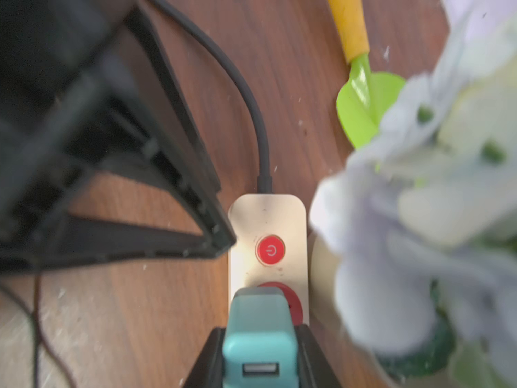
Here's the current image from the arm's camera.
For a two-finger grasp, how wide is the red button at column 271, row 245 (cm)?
About 1.6 cm.

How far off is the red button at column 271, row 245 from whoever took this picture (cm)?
About 12.8 cm.

